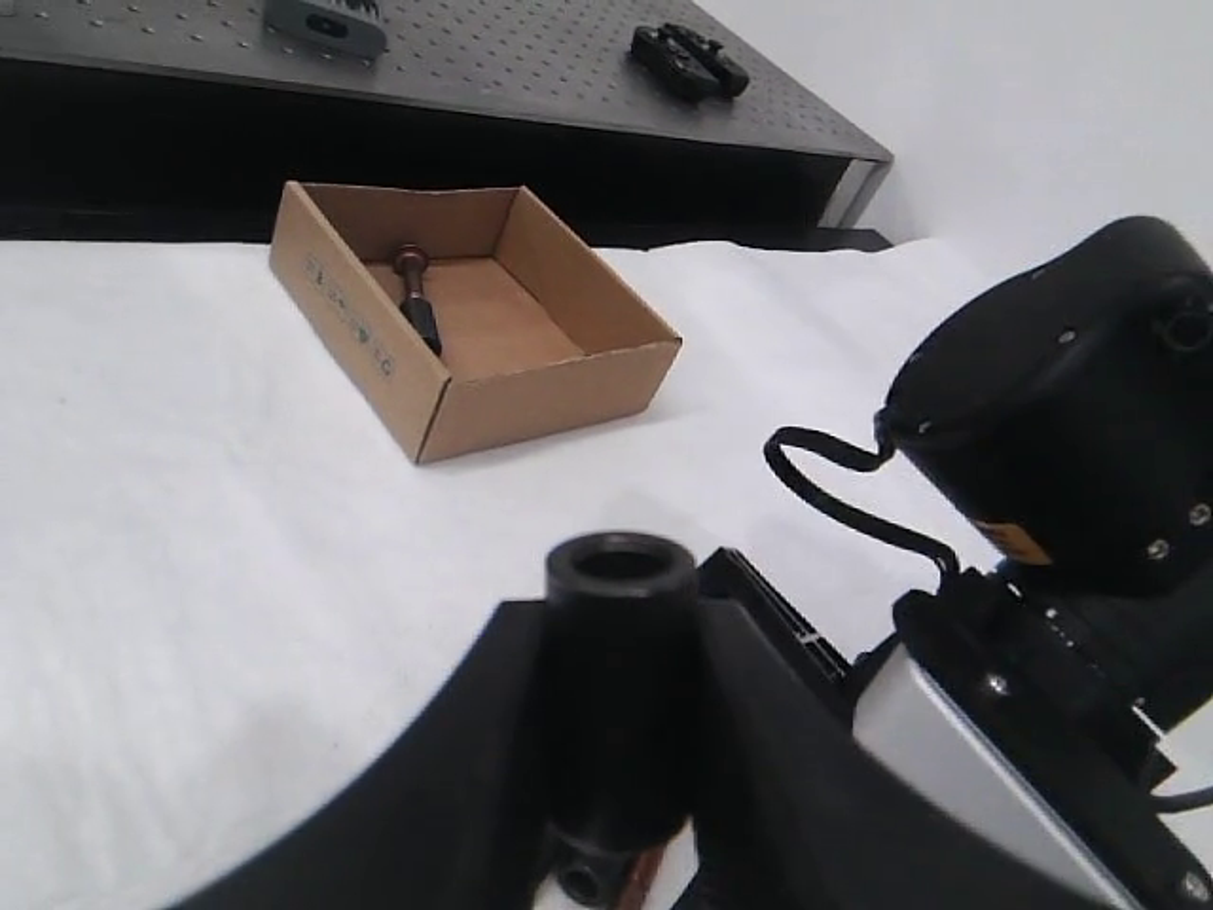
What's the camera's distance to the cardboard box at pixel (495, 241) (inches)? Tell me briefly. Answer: From the viewpoint of this photo, the cardboard box at pixel (495, 241) is 21.8 inches away.
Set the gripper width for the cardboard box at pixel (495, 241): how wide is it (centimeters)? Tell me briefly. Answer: The physical width of the cardboard box at pixel (495, 241) comes out to 16.7 centimeters.
